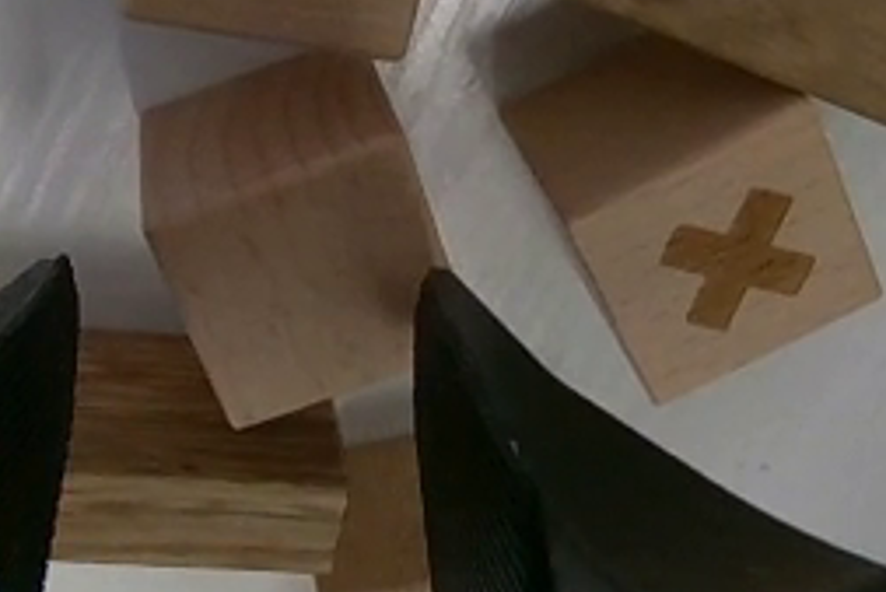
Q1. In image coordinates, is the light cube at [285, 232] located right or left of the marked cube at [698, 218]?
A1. left

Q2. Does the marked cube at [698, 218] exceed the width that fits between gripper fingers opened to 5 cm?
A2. nope

